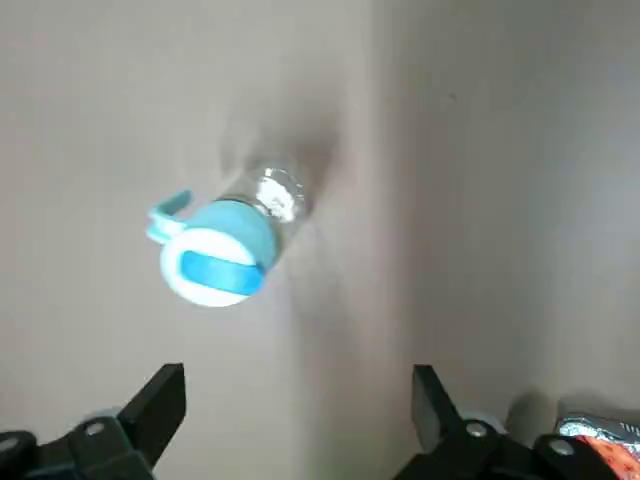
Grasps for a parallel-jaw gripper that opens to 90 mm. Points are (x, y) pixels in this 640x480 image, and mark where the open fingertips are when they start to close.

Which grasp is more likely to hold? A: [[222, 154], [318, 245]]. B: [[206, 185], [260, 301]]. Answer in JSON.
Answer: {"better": "B", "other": "misses"}

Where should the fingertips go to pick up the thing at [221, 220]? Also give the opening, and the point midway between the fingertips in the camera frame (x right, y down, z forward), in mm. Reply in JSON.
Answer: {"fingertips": [[178, 207], [272, 290]], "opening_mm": 86, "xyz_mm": [-66, 3, 268]}

